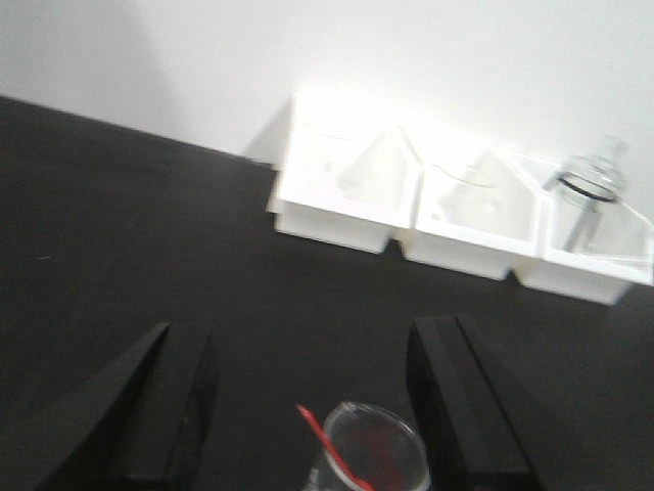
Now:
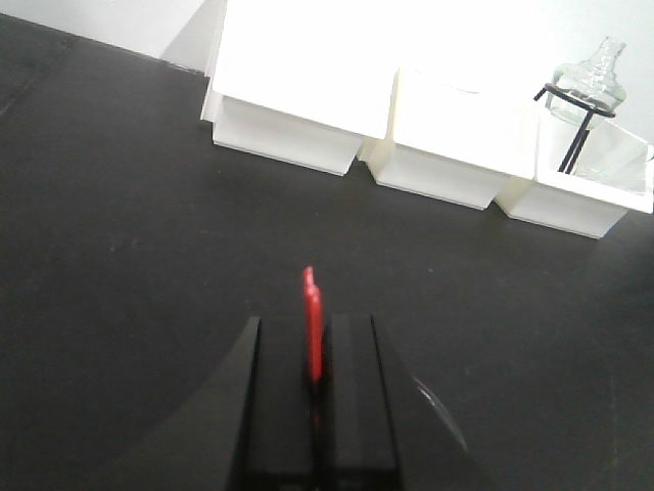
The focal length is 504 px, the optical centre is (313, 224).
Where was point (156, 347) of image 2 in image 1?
[236, 389]
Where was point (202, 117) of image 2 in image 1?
[268, 209]
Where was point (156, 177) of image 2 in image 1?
[237, 263]
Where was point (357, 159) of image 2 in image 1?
[389, 238]
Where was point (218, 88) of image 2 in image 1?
[283, 197]
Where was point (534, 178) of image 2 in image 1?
[542, 257]
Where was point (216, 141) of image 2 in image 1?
[278, 230]
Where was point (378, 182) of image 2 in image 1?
[407, 258]
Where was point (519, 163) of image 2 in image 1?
[526, 244]
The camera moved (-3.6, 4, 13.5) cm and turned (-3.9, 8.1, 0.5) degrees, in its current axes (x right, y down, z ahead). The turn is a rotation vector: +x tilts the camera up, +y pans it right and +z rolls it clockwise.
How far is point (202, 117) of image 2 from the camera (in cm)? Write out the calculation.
In image 1: (268, 209)
Lens distortion: small
Corrected for the turn = (268, 209) rotated by (3.9, -8.1, -0.5) degrees = (194, 174)
Shift in y = 174 - 117 = 57 px
Pixels from centre = 174 - 224 = -50 px
Depth = (focal length * move down - pixels from centre * move ahead) / shift = (504 * 4 - (-50) * 13.5) / 57 = (2016 - (-675)) / 57 = 2691 / 57 = 47.2 cm
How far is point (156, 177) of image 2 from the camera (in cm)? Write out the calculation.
In image 1: (237, 263)
Lens distortion: small
Corrected for the turn = (237, 263) rotated by (3.9, -8.1, -0.5) degrees = (163, 230)
Shift in y = 230 - 177 = 53 px
Pixels from centre = 230 - 224 = 6 px
Depth = (focal length * move down - pixels from centre * move ahead) / shift = (504 * 4 - 6 * 13.5) / 53 = (2016 - 81) / 53 = 1935 / 53 = 36.5 cm
